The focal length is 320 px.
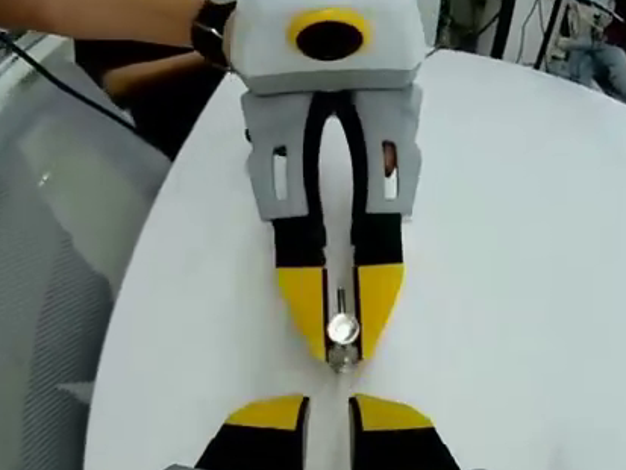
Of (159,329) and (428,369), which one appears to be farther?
(159,329)

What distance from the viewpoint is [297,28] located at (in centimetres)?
8.8

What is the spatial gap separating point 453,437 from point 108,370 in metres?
0.237

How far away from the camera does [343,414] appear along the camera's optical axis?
164mm

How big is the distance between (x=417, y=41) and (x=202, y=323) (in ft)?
0.662

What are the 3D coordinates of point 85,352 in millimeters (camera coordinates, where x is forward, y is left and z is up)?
(206, 190, -94)

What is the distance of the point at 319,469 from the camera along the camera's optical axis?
0.146 m

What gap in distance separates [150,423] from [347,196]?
0.222 m

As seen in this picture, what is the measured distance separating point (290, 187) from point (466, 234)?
0.155 m

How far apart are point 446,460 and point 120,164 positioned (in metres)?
0.314

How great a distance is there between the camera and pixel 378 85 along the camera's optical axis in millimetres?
131

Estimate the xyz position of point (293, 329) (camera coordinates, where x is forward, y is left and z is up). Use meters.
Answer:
(0.197, 0.012, -0.060)

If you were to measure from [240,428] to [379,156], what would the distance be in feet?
0.385

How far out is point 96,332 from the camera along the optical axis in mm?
220

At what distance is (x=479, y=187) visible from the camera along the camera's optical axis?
0.253m

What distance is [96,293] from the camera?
226 mm

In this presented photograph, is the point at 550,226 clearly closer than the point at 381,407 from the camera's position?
No

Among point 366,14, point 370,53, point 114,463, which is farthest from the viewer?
point 114,463

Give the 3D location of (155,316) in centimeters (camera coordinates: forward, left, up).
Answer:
(20.8, 11.4, -5.7)

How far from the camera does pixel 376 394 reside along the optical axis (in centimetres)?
17.0

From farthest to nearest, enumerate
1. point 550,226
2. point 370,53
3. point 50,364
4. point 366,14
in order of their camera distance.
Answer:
point 550,226 > point 50,364 > point 370,53 > point 366,14

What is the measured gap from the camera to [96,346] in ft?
0.711

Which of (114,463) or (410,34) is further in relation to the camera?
(114,463)
